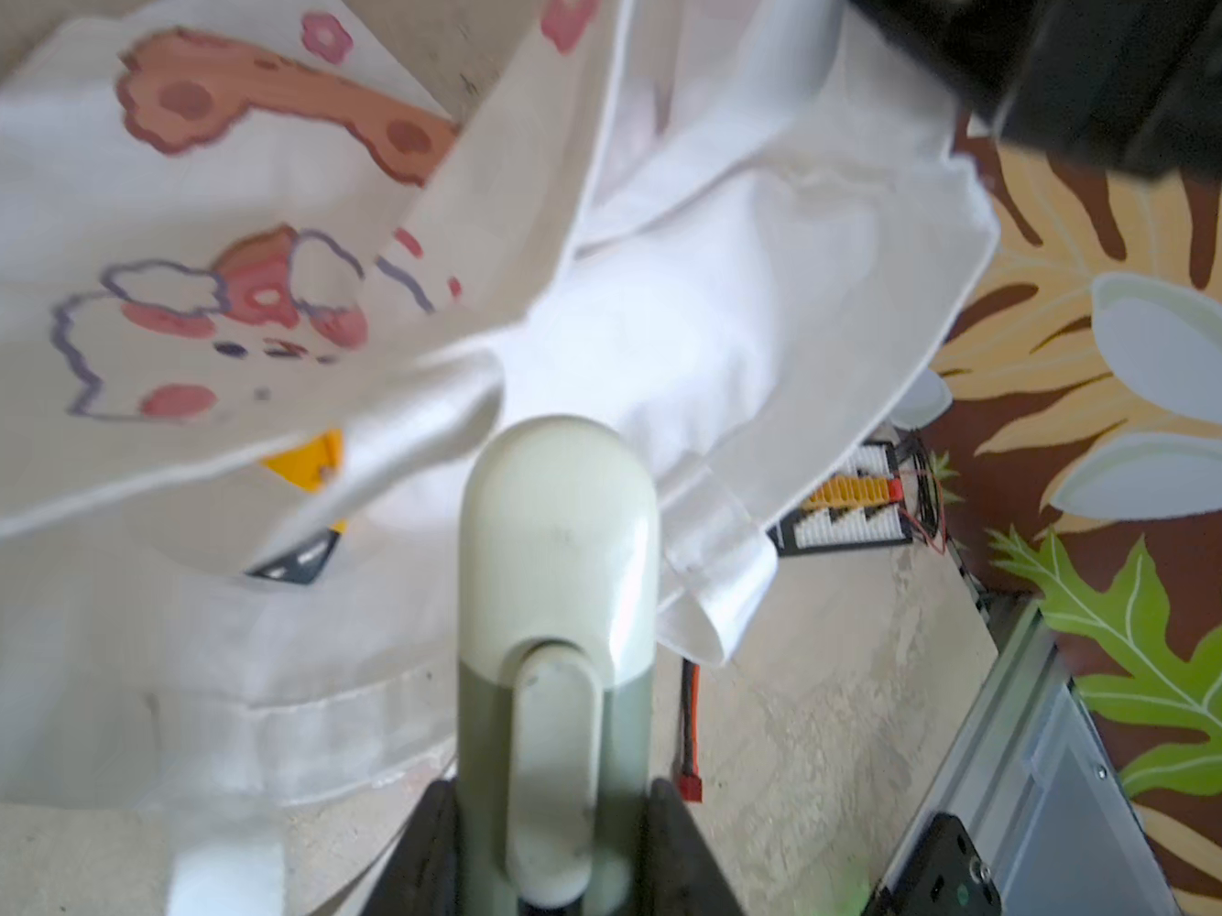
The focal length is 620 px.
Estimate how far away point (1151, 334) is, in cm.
37.8
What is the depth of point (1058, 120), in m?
0.076
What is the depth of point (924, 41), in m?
0.101
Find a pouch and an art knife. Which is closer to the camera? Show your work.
Pouch: at (711, 311), depth ≈ 17.2 cm
Art knife: at (558, 540), depth ≈ 7.9 cm
Compare the depths: 7.9 < 17.2
Closer to the camera: art knife
